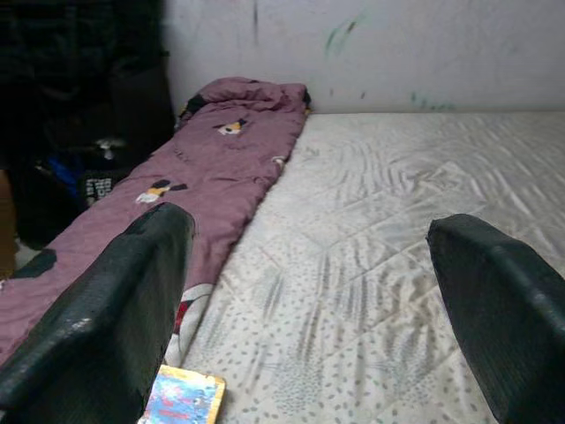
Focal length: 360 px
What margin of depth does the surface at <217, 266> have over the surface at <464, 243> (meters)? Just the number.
0.552
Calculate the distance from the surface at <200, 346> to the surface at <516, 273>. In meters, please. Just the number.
0.501
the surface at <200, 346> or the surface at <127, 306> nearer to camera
surface at <127, 306>
